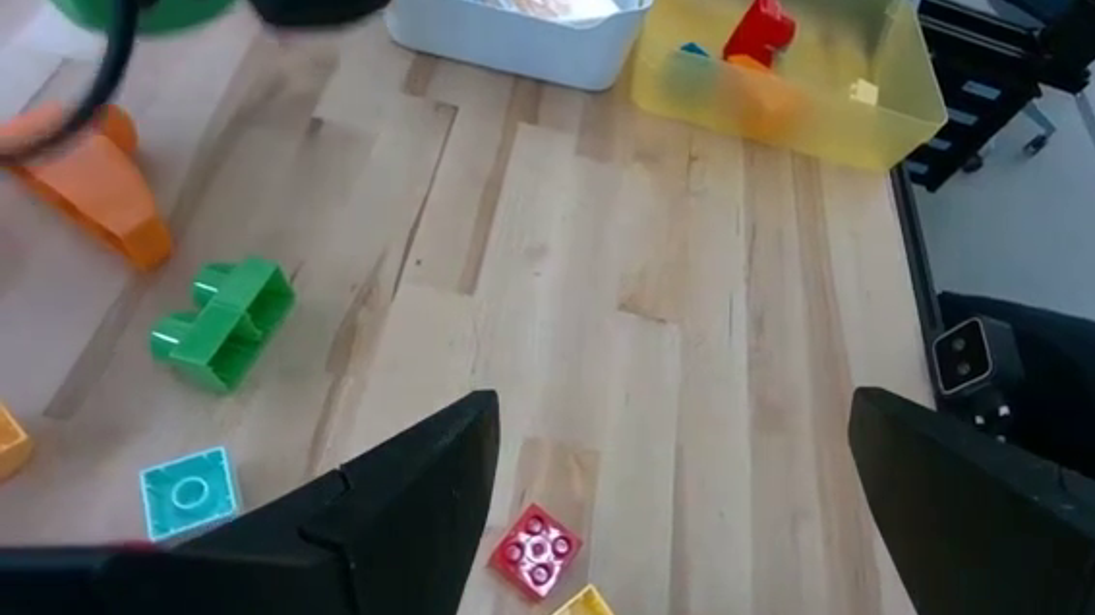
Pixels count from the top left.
1. Given a maximum jaw aperture of 3 inches, is the red block at (534, 552) too wide to be grasped between the jaws? Write 1 for yes and 0 for no.
0
2. The red block at (534, 552) is fixed in place; which horizontal direction should the orange block at (88, 180) be shifted to reach it?
right
3. In this photo, with respect to the red block at (534, 552), does the small blue square plastic block at (190, 497) appear left or right?
left
4. To place the orange block at (88, 180) at the small blue square plastic block at (190, 497), would a person move it down or up in the picture?
down
5. Vertically in the image, from the red block at (534, 552) to the orange block at (88, 180): up or down?
up
